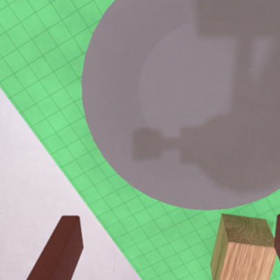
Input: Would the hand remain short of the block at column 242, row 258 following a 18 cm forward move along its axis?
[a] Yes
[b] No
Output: [b]
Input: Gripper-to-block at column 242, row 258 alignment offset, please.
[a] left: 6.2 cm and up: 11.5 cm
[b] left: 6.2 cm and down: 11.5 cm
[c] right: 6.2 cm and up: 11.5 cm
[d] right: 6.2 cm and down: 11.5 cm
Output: [d]
